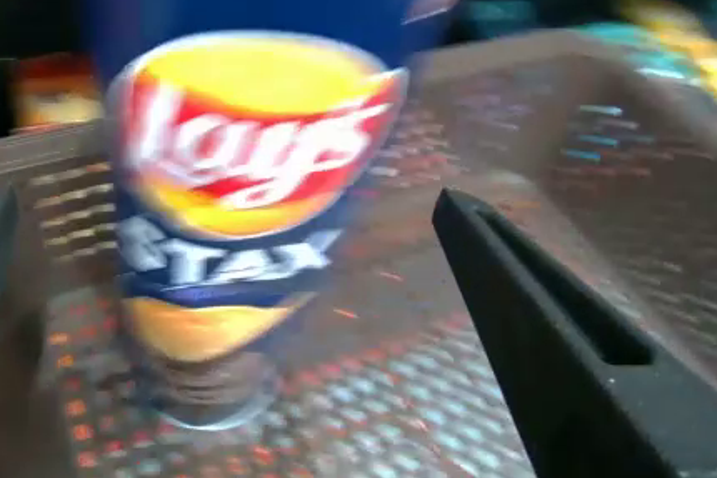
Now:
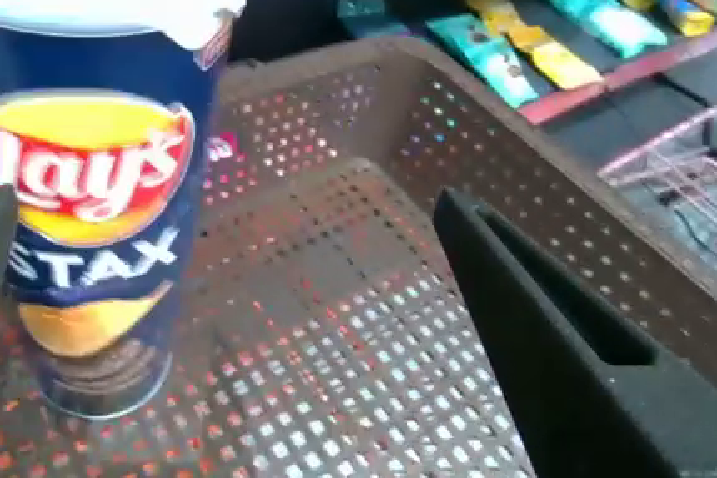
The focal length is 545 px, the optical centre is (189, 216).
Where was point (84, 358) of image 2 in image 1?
[195, 365]
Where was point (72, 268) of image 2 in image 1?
[208, 262]
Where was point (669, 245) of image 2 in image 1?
out of view
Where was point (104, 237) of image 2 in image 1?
[253, 228]
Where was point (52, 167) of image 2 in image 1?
[212, 134]
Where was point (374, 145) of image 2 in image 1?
[529, 159]
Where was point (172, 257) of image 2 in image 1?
[325, 261]
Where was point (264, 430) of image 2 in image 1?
[379, 471]
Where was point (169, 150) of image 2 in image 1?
[363, 123]
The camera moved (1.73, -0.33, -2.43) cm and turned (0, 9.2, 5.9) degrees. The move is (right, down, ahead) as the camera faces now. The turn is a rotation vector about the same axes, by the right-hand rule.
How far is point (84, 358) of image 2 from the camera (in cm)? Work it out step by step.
Same point in image 1: (195, 365)
Lens distortion: small
With the camera's turn undone = (195, 365) rotated by (0, -9.2, -5.9) degrees = (123, 369)
Shift in x = 123 - 84 = 39 px
Pixels from centre = 123 - 189 = -66 px
Depth = (focal length * move right - pixels from centre * move ahead) / shift = (545 * 1.73 - (-66) * (-2.43)) / 39 = (942.85 - 160.38) / 39 = 782.47 / 39 = 20.1 cm
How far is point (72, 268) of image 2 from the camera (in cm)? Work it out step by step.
Same point in image 1: (208, 262)
Lens distortion: small
With the camera's turn undone = (208, 262) rotated by (0, -9.2, -5.9) degrees = (125, 265)
Shift in x = 125 - 72 = 53 px
Pixels from centre = 125 - 189 = -64 px
Depth = (focal length * move right - pixels from centre * move ahead) / shift = (545 * 1.73 - (-64) * (-2.43)) / 53 = (942.85 - 155.52) / 53 = 787.33 / 53 = 14.9 cm
